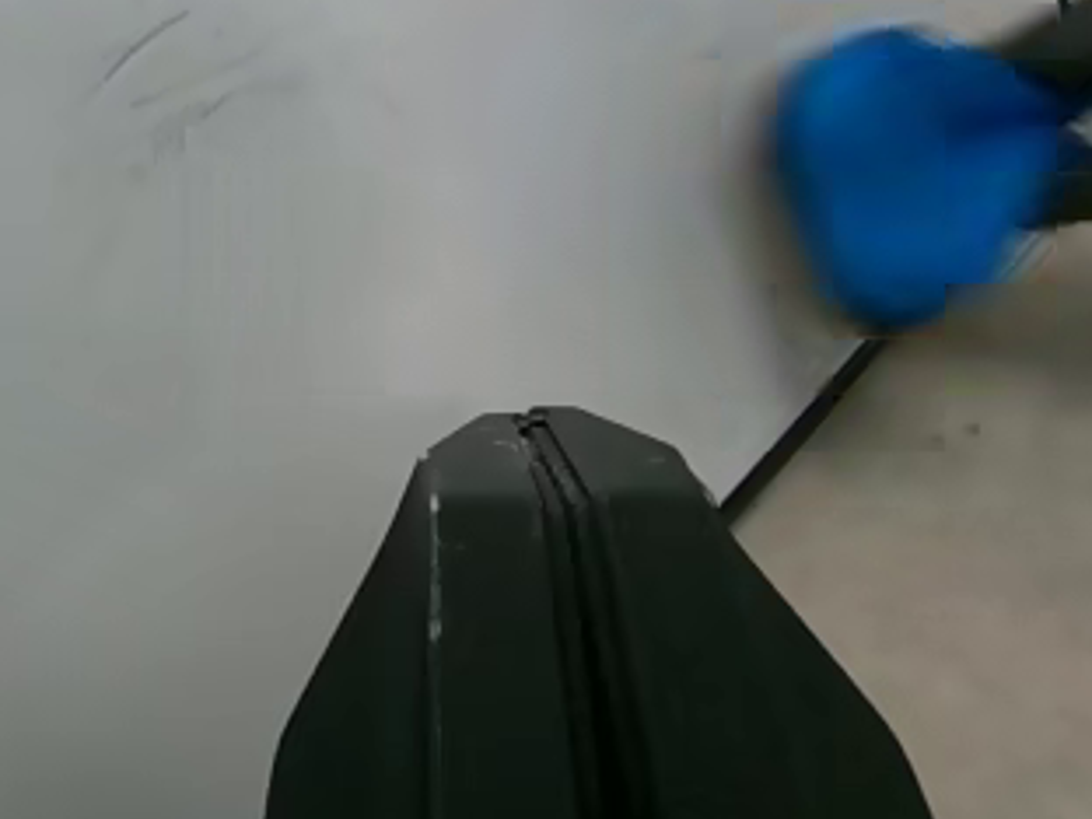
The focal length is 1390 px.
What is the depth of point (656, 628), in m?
0.068
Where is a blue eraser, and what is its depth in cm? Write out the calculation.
Pixel: (918, 148)
Opposite edges: (844, 305), (969, 46)
Size in the image = √((969 - 844)² + (305 - 46)²) = 288 px
Real size ≈ 3.7 cm
Depth = focal length · real size / size in the image = 1390 · 3.7 / 288 = 17.9 cm
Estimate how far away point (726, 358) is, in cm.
18.9
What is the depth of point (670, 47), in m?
0.163
